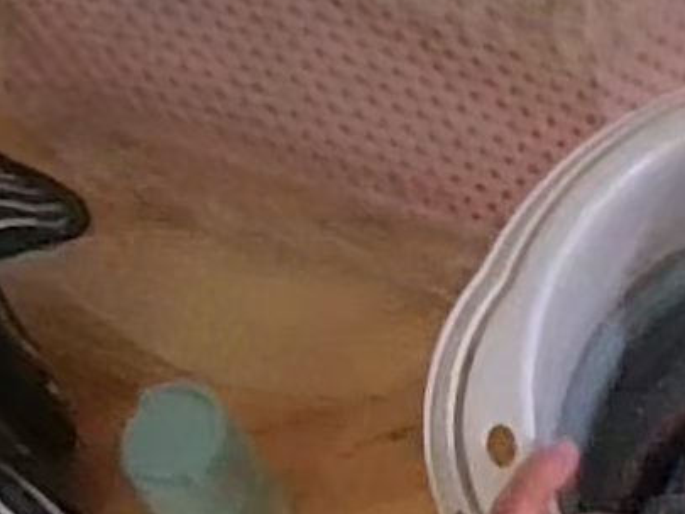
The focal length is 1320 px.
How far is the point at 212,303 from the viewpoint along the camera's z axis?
82.2cm

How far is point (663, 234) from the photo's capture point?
0.533m

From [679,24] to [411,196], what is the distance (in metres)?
0.176

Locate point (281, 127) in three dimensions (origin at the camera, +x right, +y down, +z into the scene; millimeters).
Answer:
(-31, -72, 776)

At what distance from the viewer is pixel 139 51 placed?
78.8cm

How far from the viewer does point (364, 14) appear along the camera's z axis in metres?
0.728

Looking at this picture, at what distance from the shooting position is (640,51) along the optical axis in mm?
690

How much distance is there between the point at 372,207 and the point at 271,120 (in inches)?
2.93

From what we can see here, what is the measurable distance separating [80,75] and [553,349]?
1.346 feet

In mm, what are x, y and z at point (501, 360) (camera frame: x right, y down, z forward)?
(56, 37, 465)

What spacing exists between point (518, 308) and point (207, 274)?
370mm

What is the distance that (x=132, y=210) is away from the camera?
0.824 metres

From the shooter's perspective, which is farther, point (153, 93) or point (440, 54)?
point (153, 93)

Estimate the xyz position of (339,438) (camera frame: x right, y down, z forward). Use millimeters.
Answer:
(-1, 101, 744)

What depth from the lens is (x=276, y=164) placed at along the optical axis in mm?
784

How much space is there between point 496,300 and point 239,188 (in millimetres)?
343

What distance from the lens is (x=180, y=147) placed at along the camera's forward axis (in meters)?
0.804

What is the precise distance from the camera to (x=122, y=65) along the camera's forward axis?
2.604ft

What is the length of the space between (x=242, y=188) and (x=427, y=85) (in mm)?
133
